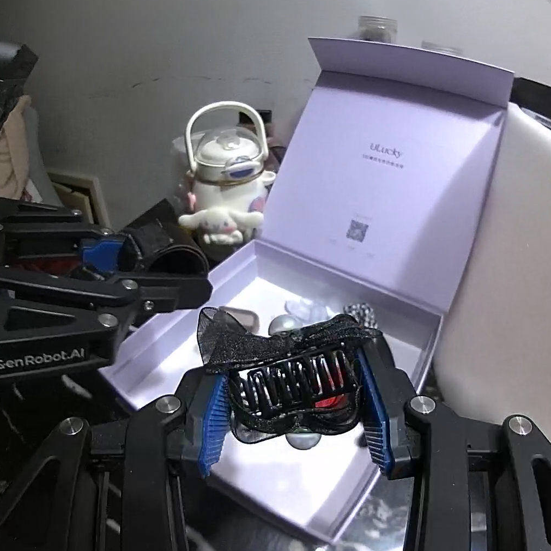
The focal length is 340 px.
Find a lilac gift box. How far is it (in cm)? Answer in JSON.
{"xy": [376, 200], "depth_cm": 32.7}
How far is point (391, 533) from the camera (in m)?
0.179
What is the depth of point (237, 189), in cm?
36.1
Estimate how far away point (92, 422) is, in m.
0.240
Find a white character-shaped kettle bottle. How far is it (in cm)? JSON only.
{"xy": [231, 180], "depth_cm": 35.0}
